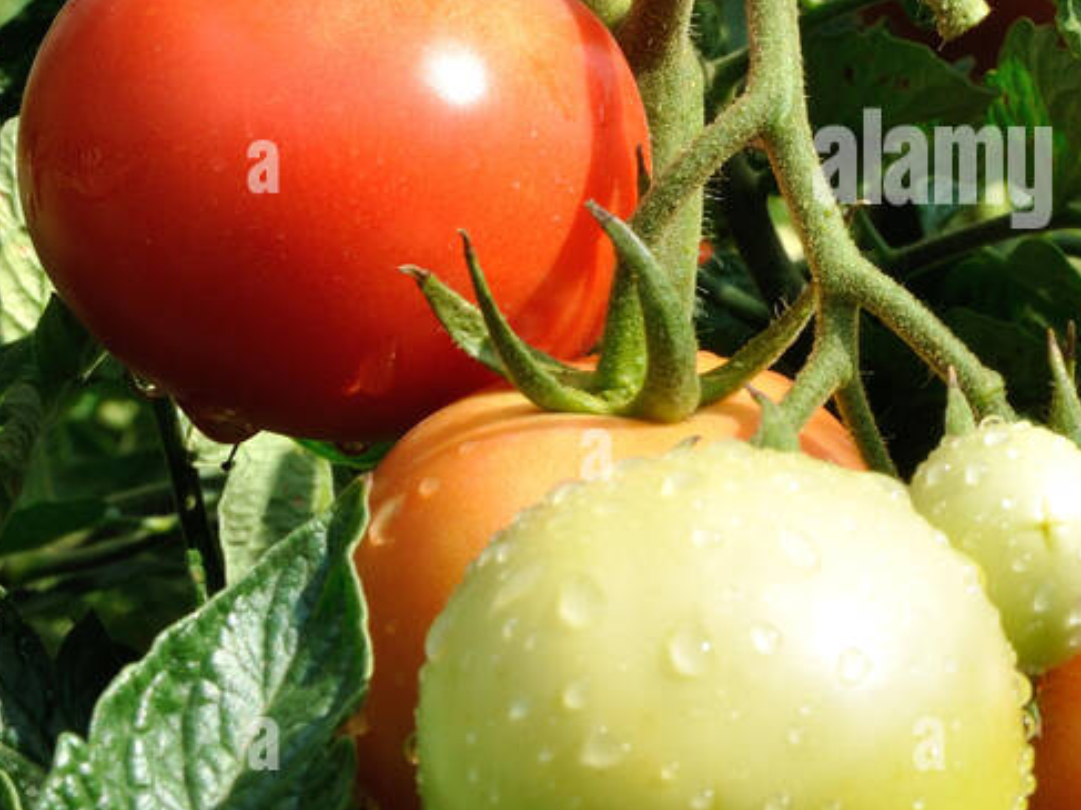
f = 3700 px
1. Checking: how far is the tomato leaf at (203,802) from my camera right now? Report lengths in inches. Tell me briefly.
Close to 15.7 inches.
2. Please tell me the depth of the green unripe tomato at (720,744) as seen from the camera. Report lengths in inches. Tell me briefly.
Estimated at 14.8 inches.
